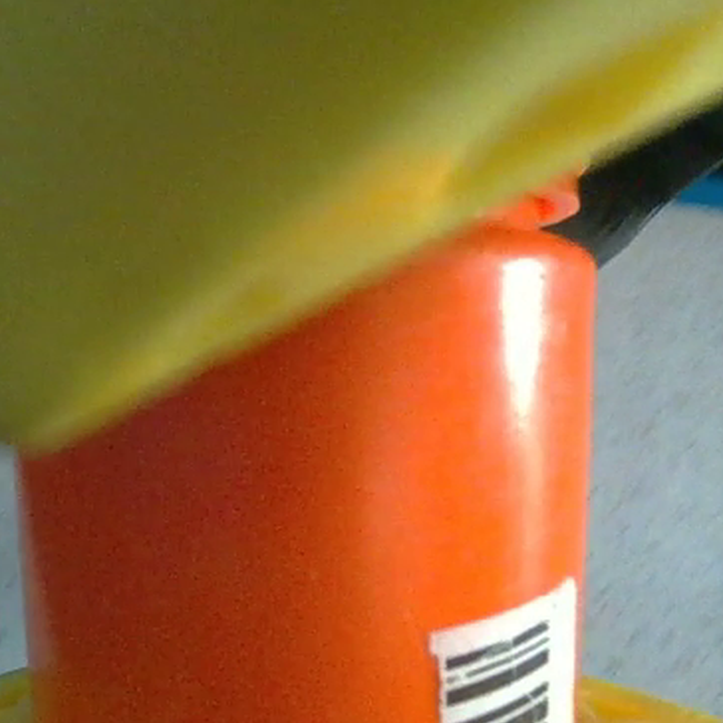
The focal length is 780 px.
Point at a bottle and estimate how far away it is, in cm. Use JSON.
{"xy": [296, 626], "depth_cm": 5.1}
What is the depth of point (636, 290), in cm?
44.2
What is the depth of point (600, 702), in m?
0.076
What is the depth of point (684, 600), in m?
0.294
